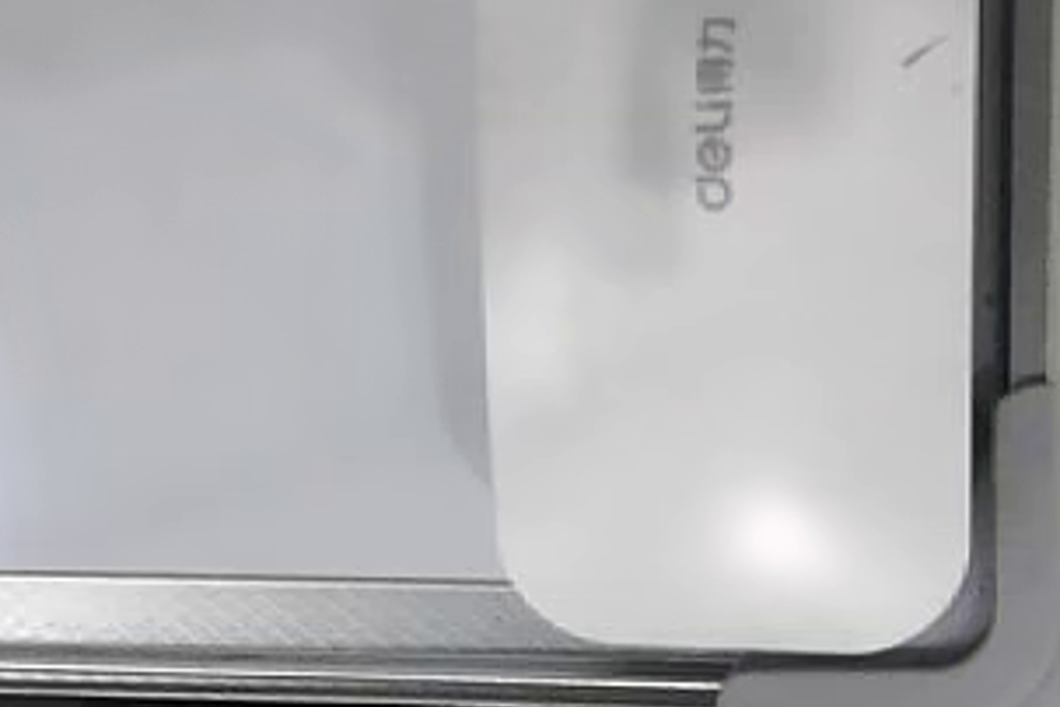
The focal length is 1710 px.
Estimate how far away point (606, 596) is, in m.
0.225
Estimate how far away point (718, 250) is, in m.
0.210
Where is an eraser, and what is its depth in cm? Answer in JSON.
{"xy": [739, 187], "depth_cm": 20.9}
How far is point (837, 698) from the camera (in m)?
0.243
